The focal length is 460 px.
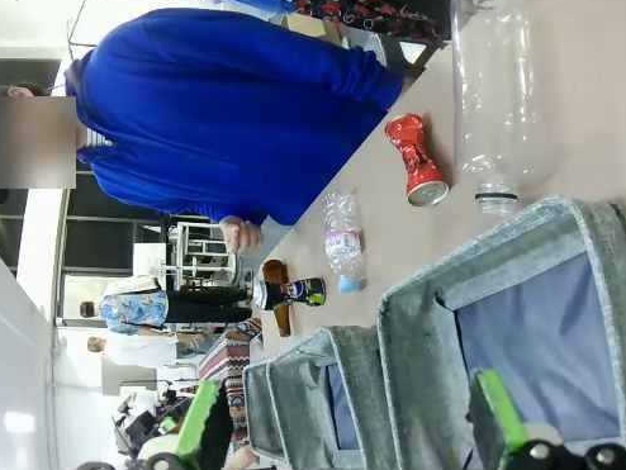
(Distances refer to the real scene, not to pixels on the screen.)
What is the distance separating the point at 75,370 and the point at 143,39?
5.562 metres

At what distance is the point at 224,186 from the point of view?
3.077 ft

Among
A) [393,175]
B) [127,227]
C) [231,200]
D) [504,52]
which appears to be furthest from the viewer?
[127,227]

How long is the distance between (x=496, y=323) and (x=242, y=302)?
178.40 inches

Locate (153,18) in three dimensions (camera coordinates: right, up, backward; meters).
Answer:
(-0.295, 0.397, -0.741)

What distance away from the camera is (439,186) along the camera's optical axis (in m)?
0.529

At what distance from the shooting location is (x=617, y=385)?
22.9 cm

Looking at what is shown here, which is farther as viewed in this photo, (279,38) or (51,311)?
(51,311)

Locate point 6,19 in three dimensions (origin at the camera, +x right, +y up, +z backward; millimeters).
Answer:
(-3389, 2381, -3833)

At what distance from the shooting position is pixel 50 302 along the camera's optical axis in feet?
16.581

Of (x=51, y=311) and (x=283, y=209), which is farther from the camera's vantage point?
(x=51, y=311)

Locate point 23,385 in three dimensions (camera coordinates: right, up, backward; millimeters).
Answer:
(-3022, -1511, -3890)

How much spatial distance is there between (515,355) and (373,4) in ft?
4.072

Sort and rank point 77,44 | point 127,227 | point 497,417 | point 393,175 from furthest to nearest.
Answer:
point 127,227 → point 77,44 → point 393,175 → point 497,417

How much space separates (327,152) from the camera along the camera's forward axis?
3.019ft

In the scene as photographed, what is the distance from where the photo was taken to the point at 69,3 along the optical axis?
3929mm

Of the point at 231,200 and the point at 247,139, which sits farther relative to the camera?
the point at 231,200

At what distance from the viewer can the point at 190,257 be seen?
215.92 inches

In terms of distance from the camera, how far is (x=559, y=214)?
300mm

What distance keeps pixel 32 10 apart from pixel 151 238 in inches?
128.04

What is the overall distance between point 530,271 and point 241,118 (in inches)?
24.07

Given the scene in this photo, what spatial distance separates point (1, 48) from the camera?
163.81 inches

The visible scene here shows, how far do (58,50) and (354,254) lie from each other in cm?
527.9
